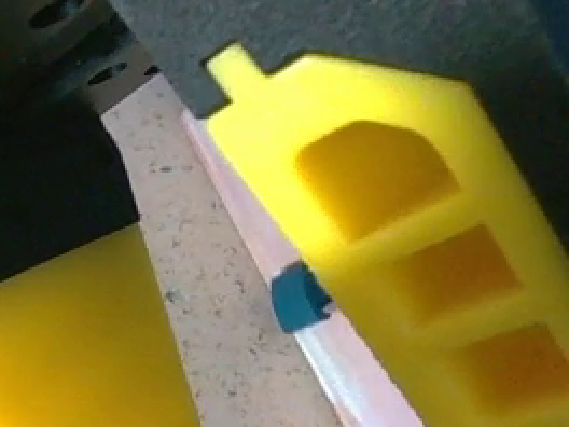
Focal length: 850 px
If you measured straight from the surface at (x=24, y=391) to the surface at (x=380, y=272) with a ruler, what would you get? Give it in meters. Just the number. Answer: 0.059
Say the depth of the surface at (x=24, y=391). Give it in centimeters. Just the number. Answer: 11.0
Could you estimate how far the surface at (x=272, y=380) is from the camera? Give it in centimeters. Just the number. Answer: 35.2
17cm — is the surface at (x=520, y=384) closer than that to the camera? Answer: Yes.
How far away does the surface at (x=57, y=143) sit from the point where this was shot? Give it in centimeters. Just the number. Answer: 13.7
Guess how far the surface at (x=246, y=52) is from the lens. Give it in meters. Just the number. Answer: 0.065
